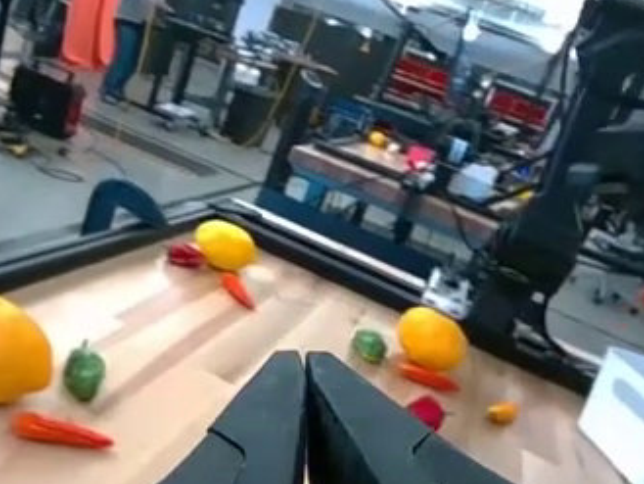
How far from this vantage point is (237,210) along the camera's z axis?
85.5cm

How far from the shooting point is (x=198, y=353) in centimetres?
49.0

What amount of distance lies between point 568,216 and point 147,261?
1.437 feet

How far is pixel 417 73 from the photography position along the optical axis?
169.36 inches

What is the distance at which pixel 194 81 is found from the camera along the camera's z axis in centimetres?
535.4

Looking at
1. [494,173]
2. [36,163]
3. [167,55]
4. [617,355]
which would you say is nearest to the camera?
[617,355]

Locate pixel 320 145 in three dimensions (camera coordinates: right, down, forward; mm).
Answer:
(-12, -288, 1946)

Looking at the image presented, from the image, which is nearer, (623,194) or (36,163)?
(623,194)

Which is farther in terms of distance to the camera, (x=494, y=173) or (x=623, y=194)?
(x=494, y=173)

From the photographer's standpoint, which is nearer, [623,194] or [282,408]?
[282,408]

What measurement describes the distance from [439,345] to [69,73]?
14.754 ft

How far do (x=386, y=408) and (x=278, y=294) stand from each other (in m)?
0.596

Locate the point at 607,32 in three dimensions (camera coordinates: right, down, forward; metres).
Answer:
(0.291, -0.214, 0.697)

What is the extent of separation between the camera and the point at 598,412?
24.16 inches

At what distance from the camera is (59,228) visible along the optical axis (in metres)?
2.973

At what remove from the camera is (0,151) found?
3.684 metres

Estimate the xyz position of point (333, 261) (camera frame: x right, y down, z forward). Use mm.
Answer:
(12, 25, 802)

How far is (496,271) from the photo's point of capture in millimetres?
743

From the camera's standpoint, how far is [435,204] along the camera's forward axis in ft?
5.873

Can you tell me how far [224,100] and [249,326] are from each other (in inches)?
198.31

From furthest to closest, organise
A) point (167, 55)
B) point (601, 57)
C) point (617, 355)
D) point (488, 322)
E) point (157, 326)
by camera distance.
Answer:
point (167, 55) > point (488, 322) > point (601, 57) > point (617, 355) > point (157, 326)

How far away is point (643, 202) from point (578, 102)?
22.0cm

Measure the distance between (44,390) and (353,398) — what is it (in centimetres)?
34.3
